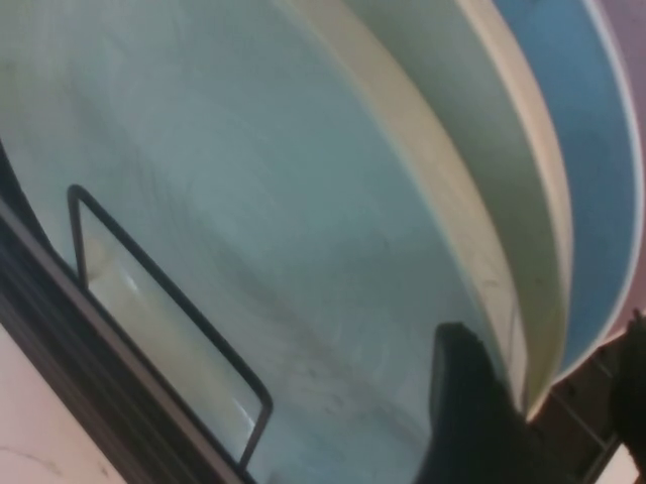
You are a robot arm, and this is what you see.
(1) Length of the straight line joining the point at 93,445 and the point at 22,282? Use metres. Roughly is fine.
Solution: about 0.07 m
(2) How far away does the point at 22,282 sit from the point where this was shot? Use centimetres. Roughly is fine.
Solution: about 24 cm
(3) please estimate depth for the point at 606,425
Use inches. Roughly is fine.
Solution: about 10 in
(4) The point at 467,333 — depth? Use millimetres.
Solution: about 106 mm
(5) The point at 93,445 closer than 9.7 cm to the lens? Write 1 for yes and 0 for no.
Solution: 0
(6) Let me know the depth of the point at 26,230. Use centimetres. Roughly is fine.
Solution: about 24 cm
